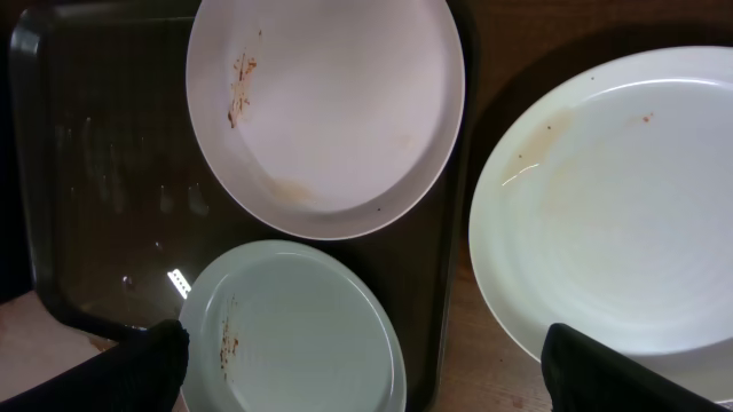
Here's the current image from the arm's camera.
How far does the speckled white plate seen at (326, 104) lie from the point of view of this shot in cm?
Answer: About 25.4 centimetres
Do you know how far the fingertips are from the off-tray plate seen at (619, 206) in cm?
Answer: About 18.5 centimetres
How far should the hand move laterally to line up with the speckled white plate seen at (326, 104) in cm?
Answer: Left by 2.6 centimetres
Work out how far the gripper fingertips are from the blue-green plate seen at (292, 333). In cm, please.
Answer: About 21.8 centimetres
